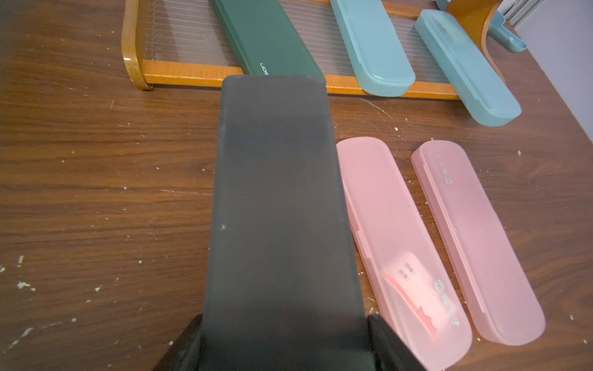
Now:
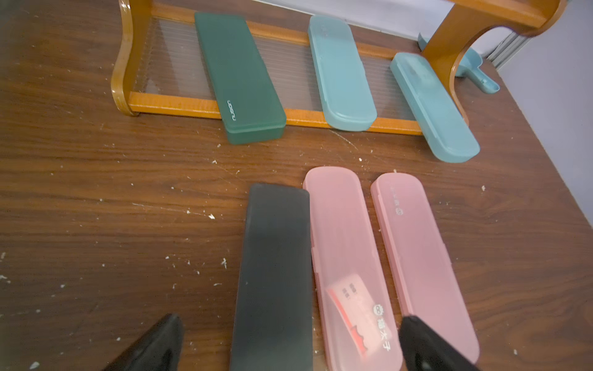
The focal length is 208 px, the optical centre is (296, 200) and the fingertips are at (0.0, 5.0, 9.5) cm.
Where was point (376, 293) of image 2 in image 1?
[433, 269]
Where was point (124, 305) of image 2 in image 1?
[171, 305]
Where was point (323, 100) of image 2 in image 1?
[355, 62]
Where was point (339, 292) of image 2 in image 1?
[396, 275]
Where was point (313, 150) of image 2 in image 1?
[347, 120]
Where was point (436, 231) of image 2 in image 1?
[486, 199]
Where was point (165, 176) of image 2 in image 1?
[193, 157]
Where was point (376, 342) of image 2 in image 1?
[443, 319]
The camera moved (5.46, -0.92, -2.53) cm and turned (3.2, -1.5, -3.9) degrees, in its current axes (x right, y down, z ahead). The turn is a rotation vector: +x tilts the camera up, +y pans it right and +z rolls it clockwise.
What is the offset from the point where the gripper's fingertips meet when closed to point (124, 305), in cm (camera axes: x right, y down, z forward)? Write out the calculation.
Match in image 1: (171, 305)
Lens distortion: small
With the camera's turn undone = (171, 305) rotated by (-3.2, 1.5, 3.9) degrees = (168, 309)
Parallax in x = 168 - 124 = 44 px
Pixels from centre = 168 - 296 = -128 px
Depth = (focal length * move right - pixels from centre * move ahead) / parallax = (208 * 5.46 - (-128) * (-2.53)) / 44 = (1135.68 - 323.84) / 44 = 811.84 / 44 = 18.5 cm
Right of the camera: about -15.4 cm
Down from the camera: about 8.7 cm
From the fingertips = (right, down, depth) - fingertips = (-15.4, 8.7, 18.5) - (0.0, 5.0, 9.5) = (-15.4, 3.7, 9.0) cm
If I closed now, would that point be between the fingertips? no
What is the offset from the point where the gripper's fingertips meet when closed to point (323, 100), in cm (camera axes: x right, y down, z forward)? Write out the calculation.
Match in image 1: (355, 62)
Lens distortion: small
With the camera's turn undone = (355, 62) rotated by (-3.2, 1.5, 3.9) degrees = (367, 81)
Parallax in x = 367 - 323 = 44 px
Pixels from centre = 367 - 296 = 71 px
Depth = (focal length * move right - pixels from centre * move ahead) / parallax = (208 * 5.46 - 71 * (-2.53)) / 44 = (1135.68 - (-179.63)) / 44 = 1315.31 / 44 = 29.9 cm
Right of the camera: about 3.8 cm
Down from the camera: about -13.5 cm
From the fingertips = (right, down, depth) - fingertips = (3.8, -13.5, 29.9) - (0.0, 5.0, 9.5) = (3.8, -18.5, 20.4) cm
If I closed now, would that point be between the fingertips? no
